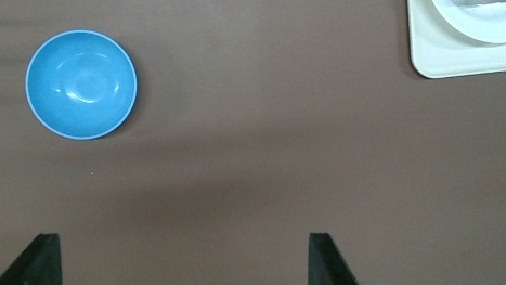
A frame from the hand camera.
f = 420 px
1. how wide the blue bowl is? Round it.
14 centimetres
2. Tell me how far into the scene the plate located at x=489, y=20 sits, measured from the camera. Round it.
59 centimetres
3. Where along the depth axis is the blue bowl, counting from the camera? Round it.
55 centimetres
